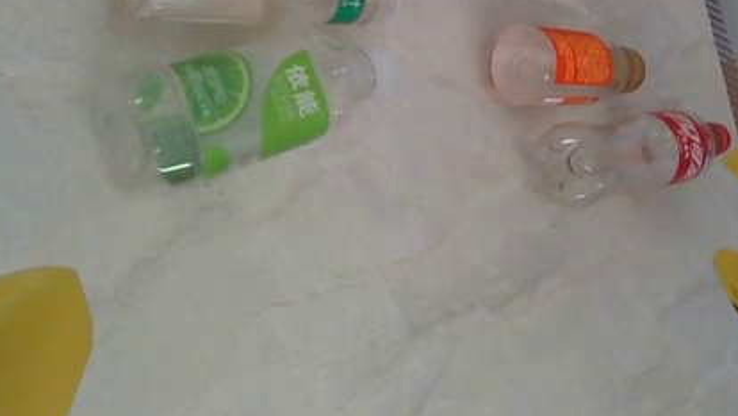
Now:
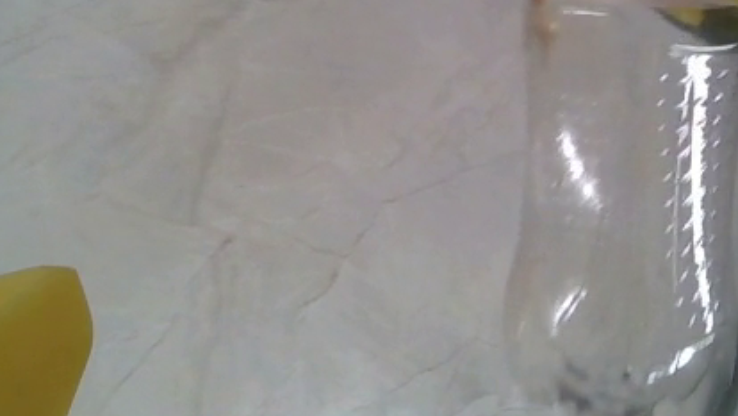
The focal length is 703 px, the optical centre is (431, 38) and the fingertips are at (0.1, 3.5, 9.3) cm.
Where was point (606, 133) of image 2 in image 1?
out of view
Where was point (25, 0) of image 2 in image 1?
[359, 251]
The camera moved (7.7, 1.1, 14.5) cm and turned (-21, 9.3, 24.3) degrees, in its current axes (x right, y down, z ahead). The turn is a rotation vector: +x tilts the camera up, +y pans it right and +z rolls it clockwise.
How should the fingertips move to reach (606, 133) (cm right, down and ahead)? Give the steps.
In image 1: out of view, so can't triangulate
Depth by eye ≈ 18.0 cm
Right of the camera = (x − centre x) × depth / focal length = (606 − 431) × 18.0 / 703 = 4.5 cm
Down from the camera = (y − centre y) × depth / focal length = (133 − 38) × 18.0 / 703 = 2.4 cm
From the fingertips = (right, down, depth) − fingertips = (4.5, 2.4, 18.0) − (0.1, 3.5, 9.3) = (4.4, -1.1, 8.7) cm
Between the fingers? no
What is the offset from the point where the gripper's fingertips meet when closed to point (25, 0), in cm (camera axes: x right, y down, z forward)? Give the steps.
In image 1: (359, 251)
Lens distortion: small
With the camera's turn undone = (359, 251) rotated by (21, -9.3, -24.3) degrees = (289, 30)
Parallax in x = 289 − 25 = 264 px
Pixels from centre = 289 − 431 = -142 px
Depth = (focal length × move right − pixels from centre × move ahead) / parallax = (703 × 7.7 − (-142) × 14.5) / 264 = (5413.1 − (-2059)) / 264 = 7472.1 / 264 = 28.3 cm
Right of the camera ≈ -16.5 cm
Down from the camera ≈ -1.5 cm
From the fingertips = (right, down, depth) − fingertips = (-16.5, -1.5, 28.3) − (0.1, 3.5, 9.3) = (-16.6, -5.0, 19.0) cm
Between the fingers? no
